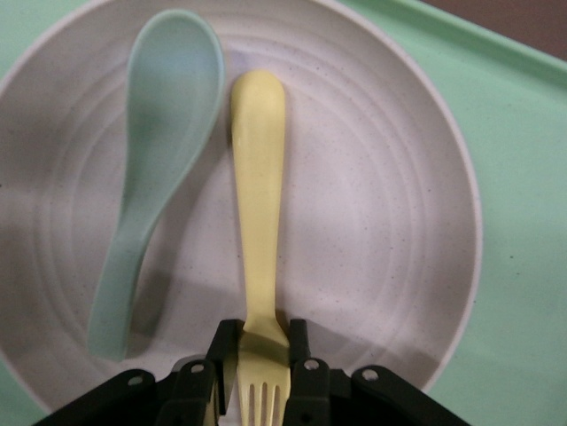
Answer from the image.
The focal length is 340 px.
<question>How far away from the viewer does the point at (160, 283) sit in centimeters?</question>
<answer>About 15.7 centimeters.</answer>
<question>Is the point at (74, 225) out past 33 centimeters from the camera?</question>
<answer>Nope.</answer>
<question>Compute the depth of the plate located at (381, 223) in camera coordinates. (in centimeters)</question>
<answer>About 15.2 centimeters.</answer>
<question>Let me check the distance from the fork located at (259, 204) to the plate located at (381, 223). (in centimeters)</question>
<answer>About 5.6 centimeters.</answer>
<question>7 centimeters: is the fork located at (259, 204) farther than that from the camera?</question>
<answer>Yep.</answer>
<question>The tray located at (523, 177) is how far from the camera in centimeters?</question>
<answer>About 14.8 centimeters.</answer>
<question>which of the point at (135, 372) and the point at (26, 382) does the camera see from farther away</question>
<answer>The point at (26, 382).</answer>
